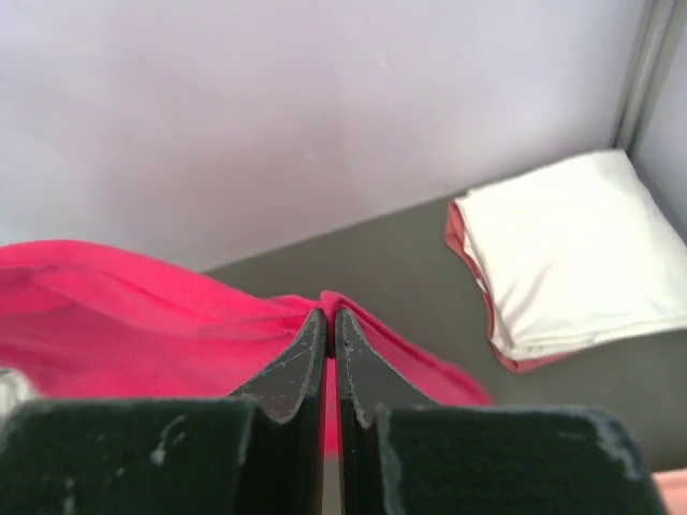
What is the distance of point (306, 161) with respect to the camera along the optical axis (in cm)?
58.0

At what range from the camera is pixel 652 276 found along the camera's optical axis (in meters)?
0.481

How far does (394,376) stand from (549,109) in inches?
22.88

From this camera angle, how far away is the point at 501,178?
660 mm

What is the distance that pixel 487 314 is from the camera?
55.9 cm

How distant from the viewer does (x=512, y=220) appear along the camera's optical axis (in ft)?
1.871

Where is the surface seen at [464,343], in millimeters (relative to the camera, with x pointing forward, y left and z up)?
(551, -159, -109)

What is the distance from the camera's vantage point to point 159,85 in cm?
45.8

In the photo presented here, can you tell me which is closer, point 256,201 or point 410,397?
point 410,397

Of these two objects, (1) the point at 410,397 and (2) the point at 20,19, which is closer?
(1) the point at 410,397

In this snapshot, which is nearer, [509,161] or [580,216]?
[580,216]

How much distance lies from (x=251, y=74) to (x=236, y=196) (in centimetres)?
20.3

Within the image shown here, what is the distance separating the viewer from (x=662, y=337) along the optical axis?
0.480 meters

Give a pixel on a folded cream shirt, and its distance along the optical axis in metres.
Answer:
[569,247], 0.524 metres

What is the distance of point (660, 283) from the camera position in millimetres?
475

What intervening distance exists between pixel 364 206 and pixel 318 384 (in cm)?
60.3

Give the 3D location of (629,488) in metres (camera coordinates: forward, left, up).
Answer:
(0.031, -0.021, -0.017)

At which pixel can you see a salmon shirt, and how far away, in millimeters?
[461, 239], 612 millimeters

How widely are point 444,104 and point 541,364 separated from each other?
0.342m
